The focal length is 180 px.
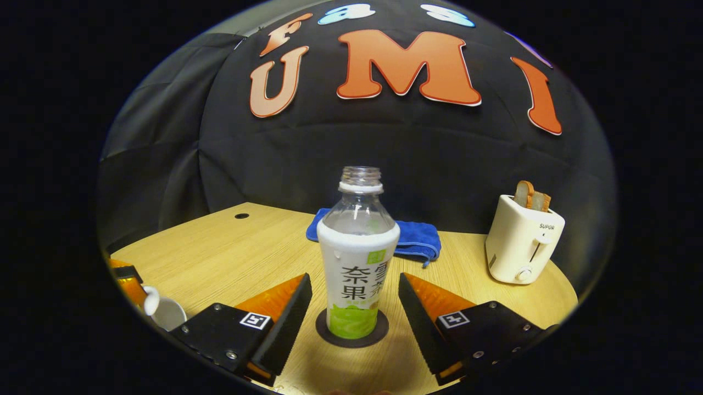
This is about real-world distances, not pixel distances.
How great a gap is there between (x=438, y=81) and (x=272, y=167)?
1.838 ft

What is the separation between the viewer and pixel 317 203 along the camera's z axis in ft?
1.717

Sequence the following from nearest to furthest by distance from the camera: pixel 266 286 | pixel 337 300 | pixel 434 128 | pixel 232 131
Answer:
pixel 337 300 < pixel 266 286 < pixel 434 128 < pixel 232 131

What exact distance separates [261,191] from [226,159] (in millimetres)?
220

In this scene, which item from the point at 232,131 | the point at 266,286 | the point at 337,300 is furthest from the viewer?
the point at 232,131

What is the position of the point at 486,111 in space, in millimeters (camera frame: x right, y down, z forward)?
(316, -243, 269)

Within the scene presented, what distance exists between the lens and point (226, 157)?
0.536 m

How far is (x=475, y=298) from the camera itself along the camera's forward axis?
7.14 inches

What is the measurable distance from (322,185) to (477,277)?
459 millimetres

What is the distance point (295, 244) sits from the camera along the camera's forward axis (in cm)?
35.3

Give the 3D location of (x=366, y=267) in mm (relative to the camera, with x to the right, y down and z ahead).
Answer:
(8, 44, 97)

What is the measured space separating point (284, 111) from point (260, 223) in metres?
0.388

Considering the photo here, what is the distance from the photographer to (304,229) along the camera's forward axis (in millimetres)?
430

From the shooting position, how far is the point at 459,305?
0.258ft

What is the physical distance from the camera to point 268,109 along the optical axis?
456 millimetres

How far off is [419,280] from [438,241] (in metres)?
0.236

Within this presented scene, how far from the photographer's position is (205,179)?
0.571 m

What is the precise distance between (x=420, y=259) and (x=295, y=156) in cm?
44.8

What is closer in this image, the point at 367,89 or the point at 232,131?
the point at 367,89

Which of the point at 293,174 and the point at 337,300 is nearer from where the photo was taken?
the point at 337,300

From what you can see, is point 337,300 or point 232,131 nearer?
point 337,300

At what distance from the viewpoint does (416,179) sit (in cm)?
40.1

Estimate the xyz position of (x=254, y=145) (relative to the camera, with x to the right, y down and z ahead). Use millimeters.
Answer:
(-340, -221, 514)
